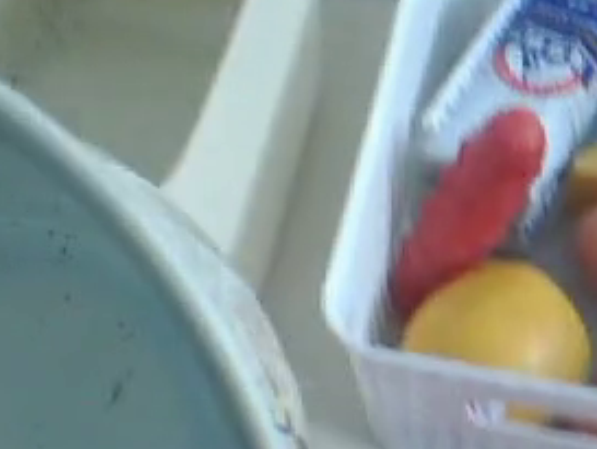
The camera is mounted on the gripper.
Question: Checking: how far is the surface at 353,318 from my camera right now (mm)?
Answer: 340

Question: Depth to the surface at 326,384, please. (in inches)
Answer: 15.8

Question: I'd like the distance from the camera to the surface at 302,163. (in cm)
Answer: 46.1

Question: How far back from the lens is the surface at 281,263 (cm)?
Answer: 43.4

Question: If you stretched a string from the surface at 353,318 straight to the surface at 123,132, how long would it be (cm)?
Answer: 18.3

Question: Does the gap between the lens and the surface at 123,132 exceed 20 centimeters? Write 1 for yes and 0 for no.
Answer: 1

